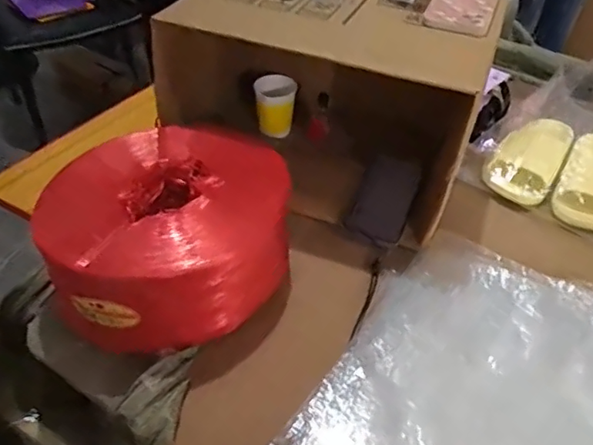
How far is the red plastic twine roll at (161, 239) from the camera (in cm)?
61.0
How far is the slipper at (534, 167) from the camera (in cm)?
84.4
